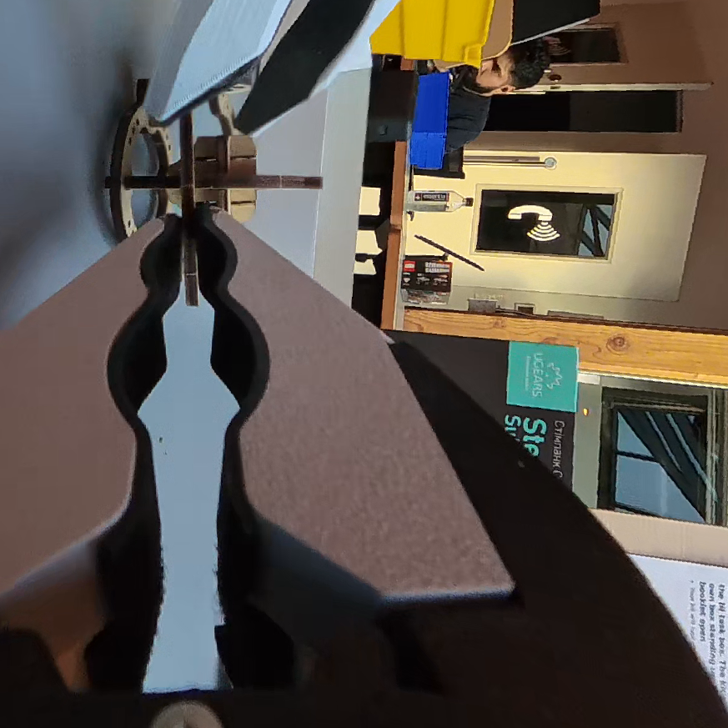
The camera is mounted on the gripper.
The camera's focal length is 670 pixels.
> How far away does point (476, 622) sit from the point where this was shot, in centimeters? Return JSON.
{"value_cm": 7.0}
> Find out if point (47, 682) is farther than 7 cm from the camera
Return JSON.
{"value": false}
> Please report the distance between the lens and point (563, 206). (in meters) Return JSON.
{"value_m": 4.639}
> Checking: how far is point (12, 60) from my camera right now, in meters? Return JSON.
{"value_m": 0.107}
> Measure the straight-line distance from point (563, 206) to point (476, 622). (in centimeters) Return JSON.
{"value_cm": 483.5}
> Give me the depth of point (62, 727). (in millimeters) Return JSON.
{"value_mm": 51}
